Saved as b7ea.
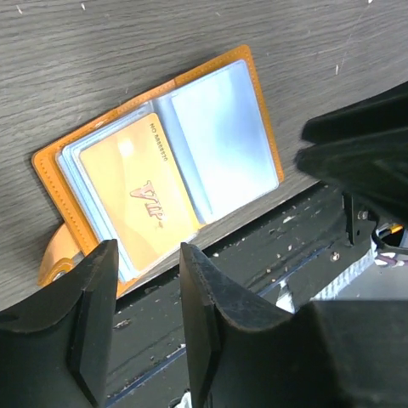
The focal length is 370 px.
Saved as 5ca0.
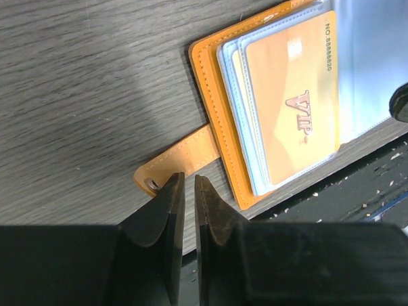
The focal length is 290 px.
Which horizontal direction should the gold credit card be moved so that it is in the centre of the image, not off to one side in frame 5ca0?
Left

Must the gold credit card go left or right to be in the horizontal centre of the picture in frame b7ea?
Right

